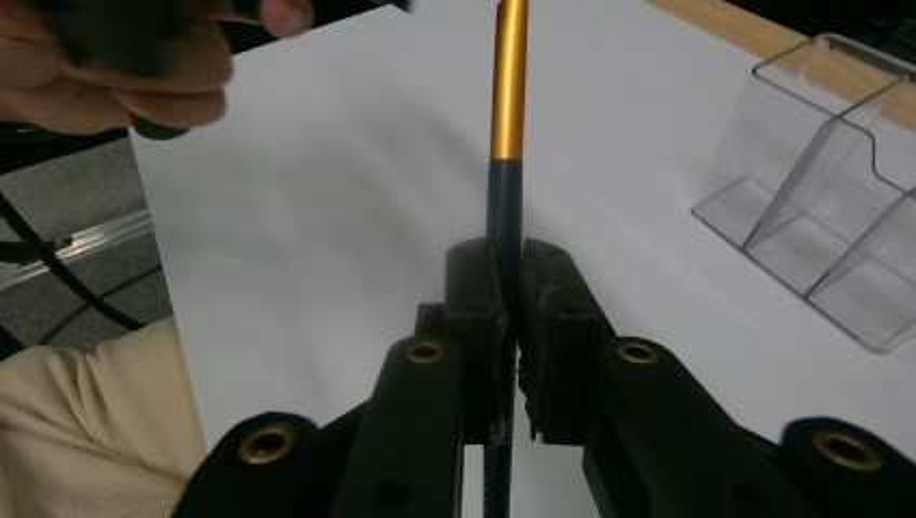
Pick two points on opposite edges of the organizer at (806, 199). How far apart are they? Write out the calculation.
Actual size ≈ 13.6 cm
Opposite edges: (804, 44), (804, 298)
Size in the image = 298 - 44 = 254 px
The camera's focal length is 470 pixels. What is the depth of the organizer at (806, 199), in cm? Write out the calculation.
Depth = focal length × actual size / size in the image = 470 × 13.6 / 254 = 25.2 cm
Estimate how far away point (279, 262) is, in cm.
31.1
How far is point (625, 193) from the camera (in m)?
0.323
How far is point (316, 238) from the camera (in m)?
0.321
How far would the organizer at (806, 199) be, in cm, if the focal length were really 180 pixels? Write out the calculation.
Depth = focal length × actual size / size in the image = 180 × 13.6 / 254 = 9.6 cm
